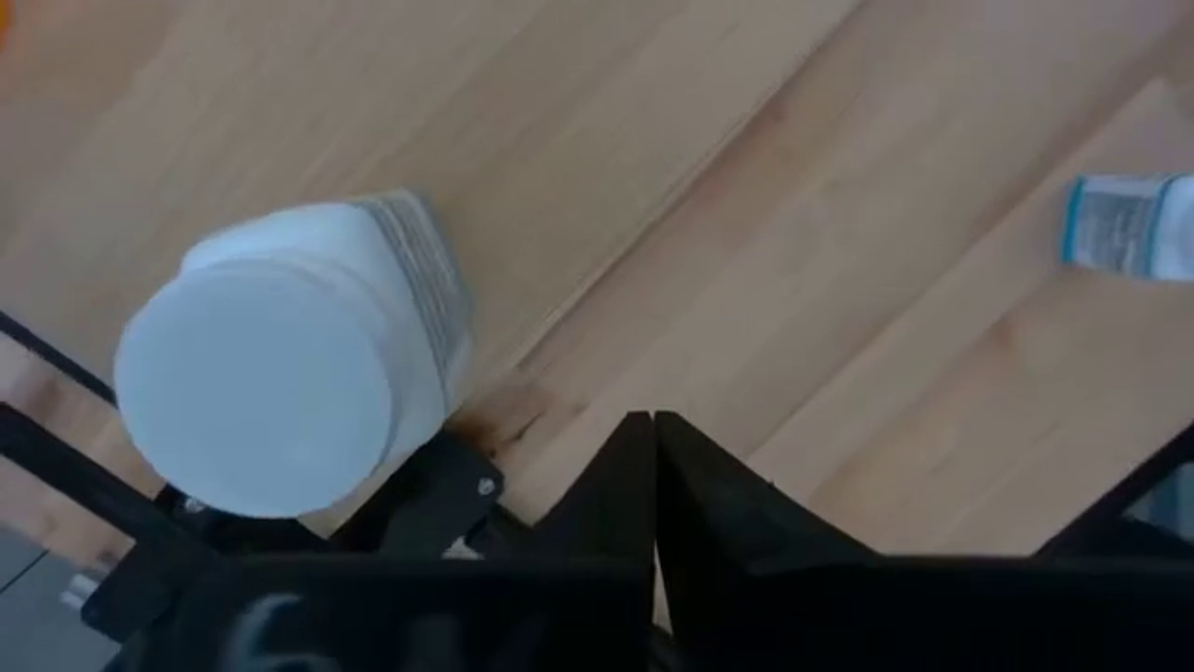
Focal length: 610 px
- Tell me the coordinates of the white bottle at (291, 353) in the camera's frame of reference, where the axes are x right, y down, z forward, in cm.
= (-4.4, 0.2, 8.6)
